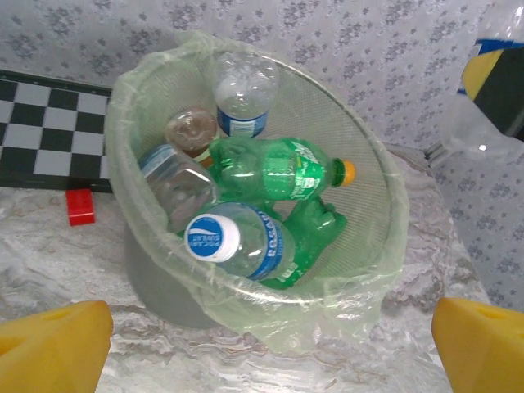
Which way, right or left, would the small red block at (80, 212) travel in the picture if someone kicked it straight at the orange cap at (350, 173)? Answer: Right
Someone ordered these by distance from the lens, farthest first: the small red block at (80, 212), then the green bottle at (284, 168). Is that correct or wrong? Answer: Correct
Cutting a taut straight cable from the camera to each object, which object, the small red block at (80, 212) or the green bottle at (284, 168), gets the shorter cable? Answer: The green bottle
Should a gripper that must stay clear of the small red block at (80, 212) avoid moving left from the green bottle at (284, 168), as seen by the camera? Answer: Yes
